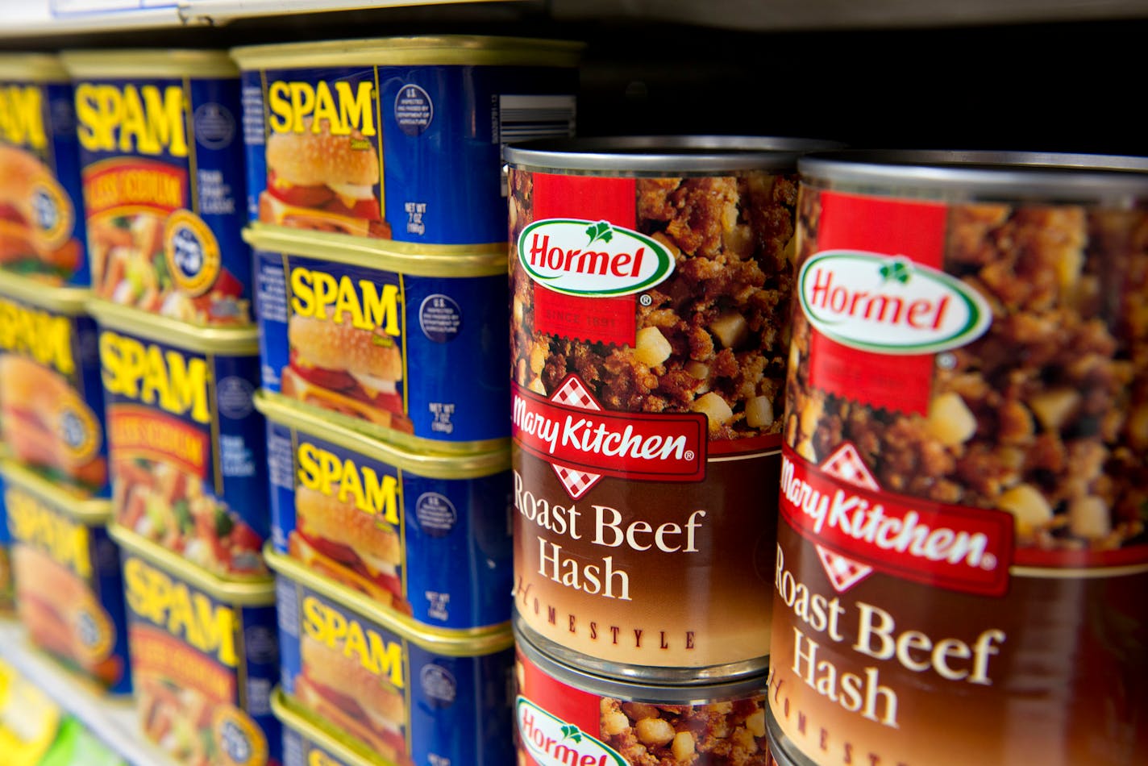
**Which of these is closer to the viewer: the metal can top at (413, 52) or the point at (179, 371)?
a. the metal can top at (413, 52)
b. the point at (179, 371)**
a. the metal can top at (413, 52)

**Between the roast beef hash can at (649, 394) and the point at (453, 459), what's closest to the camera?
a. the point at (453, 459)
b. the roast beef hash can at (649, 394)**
b. the roast beef hash can at (649, 394)

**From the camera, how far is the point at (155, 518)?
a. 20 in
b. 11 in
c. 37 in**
a. 20 in

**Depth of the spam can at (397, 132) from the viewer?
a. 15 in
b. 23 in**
a. 15 in

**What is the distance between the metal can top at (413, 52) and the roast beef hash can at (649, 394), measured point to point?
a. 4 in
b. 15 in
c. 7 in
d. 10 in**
a. 4 in

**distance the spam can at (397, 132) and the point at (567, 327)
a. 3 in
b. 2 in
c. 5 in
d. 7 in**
a. 3 in

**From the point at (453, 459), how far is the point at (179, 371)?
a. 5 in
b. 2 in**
a. 5 in

